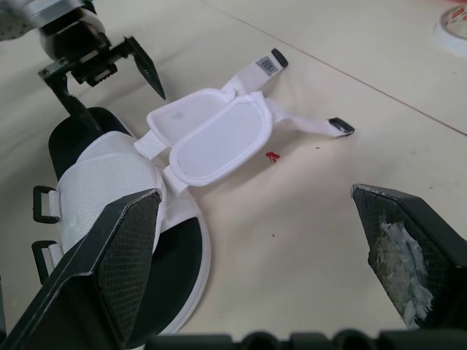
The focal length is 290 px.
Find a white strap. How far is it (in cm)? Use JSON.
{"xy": [148, 146], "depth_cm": 21.8}
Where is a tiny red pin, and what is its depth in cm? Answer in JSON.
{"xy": [273, 157], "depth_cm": 24.9}
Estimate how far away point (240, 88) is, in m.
0.25
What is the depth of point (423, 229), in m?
0.07
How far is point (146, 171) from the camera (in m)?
0.20
